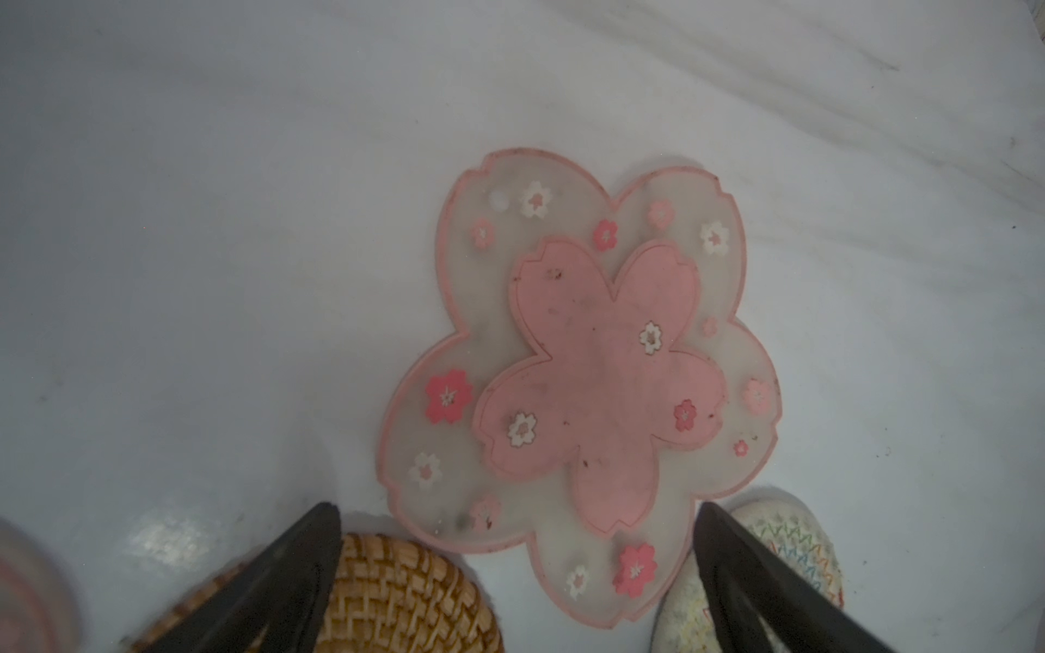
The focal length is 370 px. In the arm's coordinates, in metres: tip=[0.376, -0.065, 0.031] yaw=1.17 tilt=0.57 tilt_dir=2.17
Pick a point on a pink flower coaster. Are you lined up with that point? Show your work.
Pink flower coaster: pixel (589, 411)
Spot straight below the gripper: (489, 489)
Error right in the image ~ 0.036 m
Error up in the image ~ 0.021 m
Image right, in the arm's axes = (cos(yaw), sin(yaw)) = (cos(1.17), sin(1.17)) = (0.390, 0.921)
Image up, in the arm's axes = (-sin(yaw), cos(yaw)) = (-0.921, 0.390)
Move = error right * image right + error up * image up = 0.036 * (0.390, 0.921) + 0.021 * (-0.921, 0.390) = (-0.005, 0.041) m
Goal = tip + move = (0.376, -0.065) + (-0.005, 0.041) = (0.371, -0.024) m
Distance to move = sqrt((-0.005)**2 + 0.041**2) = 0.041 m
Lined up (within 0.02 m)? 0.041 >= 0.02, so no
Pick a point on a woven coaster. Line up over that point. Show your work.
Woven coaster: pixel (404, 604)
Spot straight below the gripper: (489, 489)
Error right in the image ~ -0.027 m
Error up in the image ~ -0.027 m
Image right, in the arm's axes = (cos(yaw), sin(yaw)) = (cos(1.17), sin(1.17)) = (0.390, 0.921)
Image up, in the arm's axes = (-sin(yaw), cos(yaw)) = (-0.921, 0.390)
Move = error right * image right + error up * image up = -0.027 * (0.390, 0.921) + (-0.027) * (-0.921, 0.390) = (0.014, -0.035) m
Goal = tip + move = (0.376, -0.065) + (0.014, -0.035) = (0.390, -0.100) m
Distance to move = sqrt(0.014**2 + (-0.035)**2) = 0.038 m
Lined up to begin with (within 0.02 m)? 0.038 >= 0.02, so no
